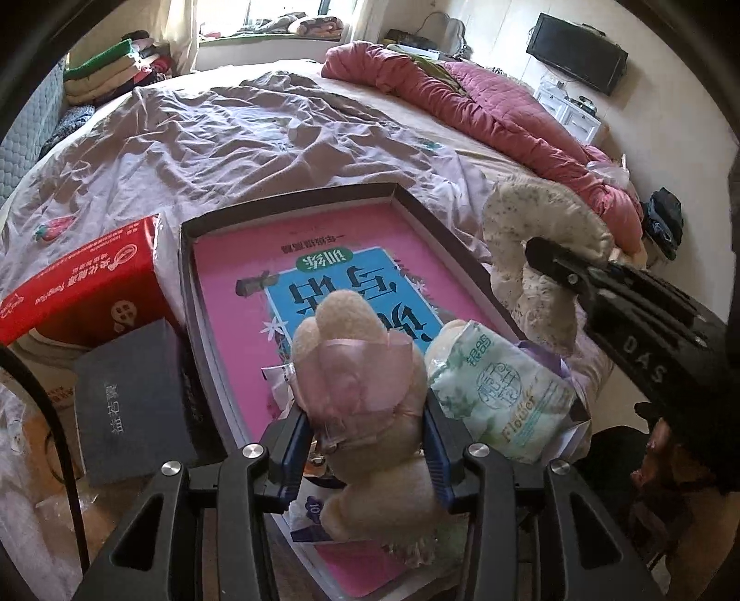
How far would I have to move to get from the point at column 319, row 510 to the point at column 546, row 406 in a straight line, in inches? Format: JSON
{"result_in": 5.0}

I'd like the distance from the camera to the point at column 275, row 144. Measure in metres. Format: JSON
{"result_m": 0.372}

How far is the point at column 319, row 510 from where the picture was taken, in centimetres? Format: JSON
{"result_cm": 12.0}

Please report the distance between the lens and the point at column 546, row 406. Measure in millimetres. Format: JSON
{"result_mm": 122}

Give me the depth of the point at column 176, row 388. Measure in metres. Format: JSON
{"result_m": 0.107}

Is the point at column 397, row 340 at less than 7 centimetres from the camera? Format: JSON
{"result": false}

